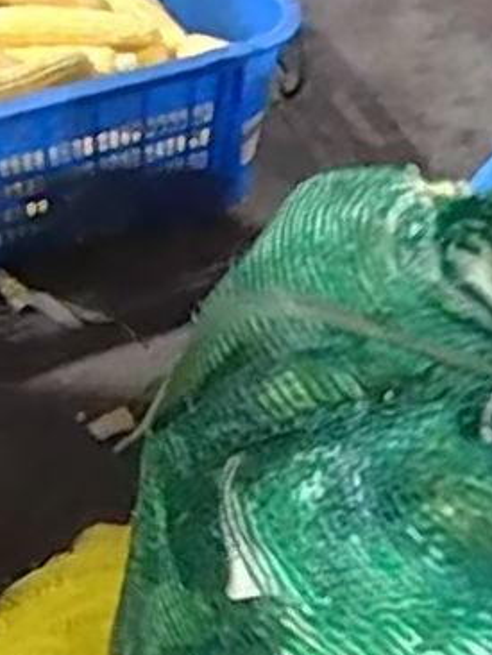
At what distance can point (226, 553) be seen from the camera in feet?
1.298

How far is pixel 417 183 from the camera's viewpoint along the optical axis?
16.51 inches

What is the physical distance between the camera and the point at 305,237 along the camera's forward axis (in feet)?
1.414

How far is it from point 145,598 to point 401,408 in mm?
136

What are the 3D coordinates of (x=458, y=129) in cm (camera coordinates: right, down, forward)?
(29.4, -27.5, 152.3)

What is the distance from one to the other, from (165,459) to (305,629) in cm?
11.5

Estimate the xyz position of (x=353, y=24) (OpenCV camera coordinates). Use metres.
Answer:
(0.163, -0.461, 1.643)

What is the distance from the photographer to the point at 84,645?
0.832 m

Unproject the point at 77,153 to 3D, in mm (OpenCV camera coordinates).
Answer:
(-180, -187, 1145)

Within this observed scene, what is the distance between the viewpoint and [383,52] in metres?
1.604

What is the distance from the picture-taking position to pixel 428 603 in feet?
1.184

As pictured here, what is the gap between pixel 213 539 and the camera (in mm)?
402

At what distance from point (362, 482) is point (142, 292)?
0.938 metres

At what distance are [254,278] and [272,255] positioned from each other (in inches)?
0.48

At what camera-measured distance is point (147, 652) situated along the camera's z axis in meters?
0.459

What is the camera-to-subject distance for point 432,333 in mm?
392

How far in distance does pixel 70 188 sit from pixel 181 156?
13.2cm

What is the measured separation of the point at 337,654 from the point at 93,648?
498 millimetres
